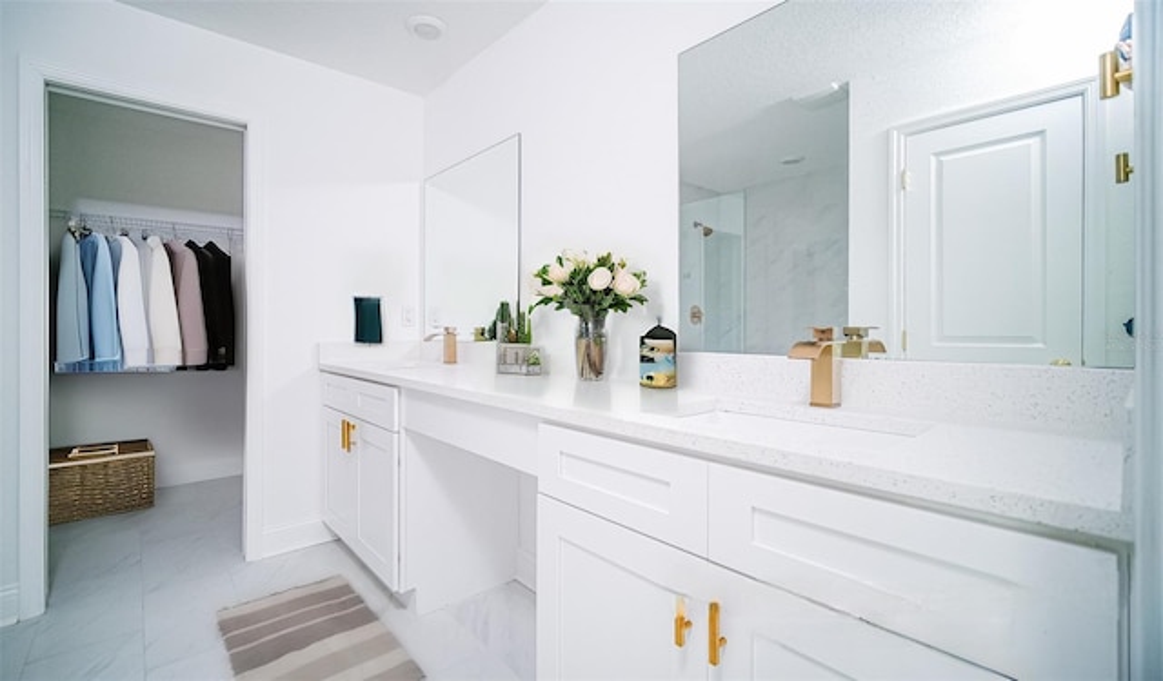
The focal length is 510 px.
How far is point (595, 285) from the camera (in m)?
1.601
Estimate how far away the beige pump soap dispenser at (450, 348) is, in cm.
246.5
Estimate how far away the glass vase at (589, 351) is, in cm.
164.0
